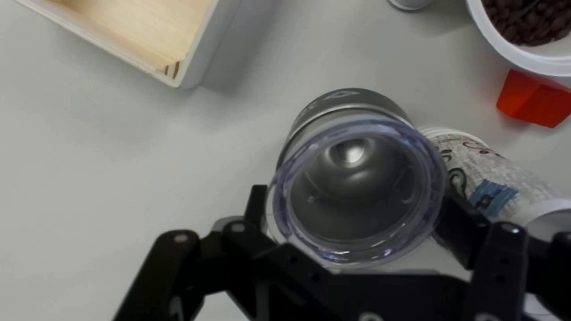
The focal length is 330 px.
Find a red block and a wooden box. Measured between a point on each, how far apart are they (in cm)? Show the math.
Red block: at (533, 100), depth ≈ 24.7 cm
Wooden box: at (151, 26), depth ≈ 25.3 cm
Gap across the image ≈ 29.6 cm
Depth gap = 25.3 - 24.7 = 0.6 cm
Total distance = √(gap across the image² + depth gap²) = √(29.6² + 0.6²) = 29.6 cm
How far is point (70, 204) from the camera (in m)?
0.293
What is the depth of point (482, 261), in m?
0.092
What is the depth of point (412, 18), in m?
0.258
